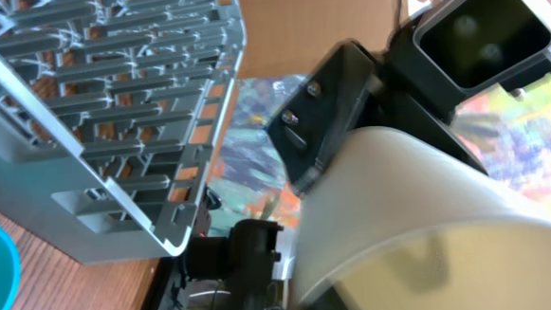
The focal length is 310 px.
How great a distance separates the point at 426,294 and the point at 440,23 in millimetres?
119

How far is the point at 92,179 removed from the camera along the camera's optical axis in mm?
219

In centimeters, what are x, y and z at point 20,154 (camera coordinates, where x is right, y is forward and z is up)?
(-16.7, 20.6, 0.1)

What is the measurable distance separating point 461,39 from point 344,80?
0.060 meters

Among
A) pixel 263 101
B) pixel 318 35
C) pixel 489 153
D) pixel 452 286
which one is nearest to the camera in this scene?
pixel 452 286

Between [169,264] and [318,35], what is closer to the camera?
[169,264]

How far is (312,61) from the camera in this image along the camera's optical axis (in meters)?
0.797

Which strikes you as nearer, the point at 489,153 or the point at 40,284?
the point at 40,284

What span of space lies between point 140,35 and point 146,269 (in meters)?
0.295

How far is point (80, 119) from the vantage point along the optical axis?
0.318 meters

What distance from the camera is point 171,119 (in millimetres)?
391

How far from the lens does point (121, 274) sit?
371 millimetres

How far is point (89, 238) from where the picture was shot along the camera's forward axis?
278 mm

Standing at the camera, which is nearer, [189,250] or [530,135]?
[189,250]

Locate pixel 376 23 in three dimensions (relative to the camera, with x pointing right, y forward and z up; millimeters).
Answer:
(240, 716, 311)

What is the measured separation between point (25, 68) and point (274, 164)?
856mm

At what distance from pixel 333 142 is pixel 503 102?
1016 mm

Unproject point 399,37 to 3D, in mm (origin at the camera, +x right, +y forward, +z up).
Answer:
(67, 162, 63)

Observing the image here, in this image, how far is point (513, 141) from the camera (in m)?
0.968

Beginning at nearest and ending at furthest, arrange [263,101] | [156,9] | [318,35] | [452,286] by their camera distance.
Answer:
[452,286] < [156,9] < [318,35] < [263,101]

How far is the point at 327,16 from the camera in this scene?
0.717 meters

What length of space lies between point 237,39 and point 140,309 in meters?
0.487

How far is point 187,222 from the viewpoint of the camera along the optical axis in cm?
34.6
